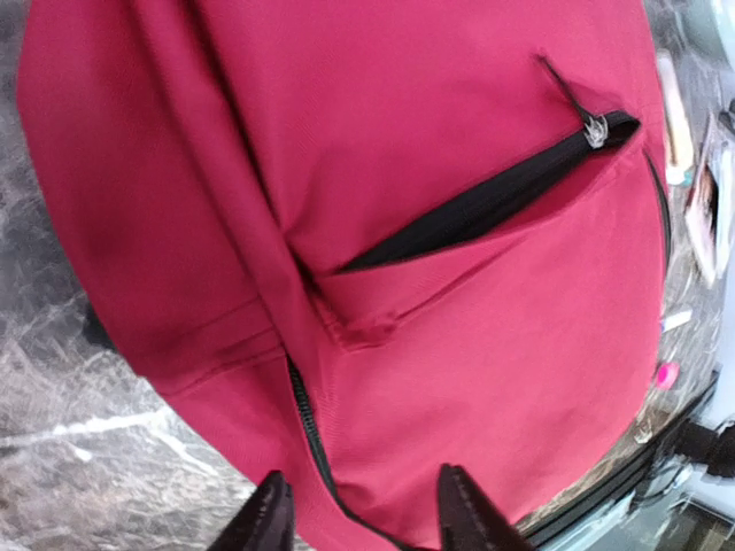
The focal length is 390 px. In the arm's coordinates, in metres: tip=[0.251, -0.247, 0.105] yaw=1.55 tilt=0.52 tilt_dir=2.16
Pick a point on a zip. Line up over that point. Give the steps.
Zip: pixel (307, 424)
Spot straight below the gripper: (302, 402)
Offset right in the image ~ 0.002 m
Offset up in the image ~ -0.010 m
Image right, in the arm's axes = (cos(yaw), sin(yaw)) = (cos(1.55), sin(1.55)) = (0.021, 1.000)
Image up, in the arm's axes = (-sin(yaw), cos(yaw)) = (-1.000, 0.021)
Move = offset right * image right + offset up * image up = 0.002 * (0.021, 1.000) + (-0.010) * (-1.000, 0.021) = (0.010, 0.002) m
Target = tip + move = (0.251, -0.247) + (0.010, 0.002) = (0.261, -0.245) m
Distance to move = sqrt(0.010**2 + 0.002**2) = 0.010 m
Lined up before moving (within 0.02 m)? 0.010 < 0.02, so yes
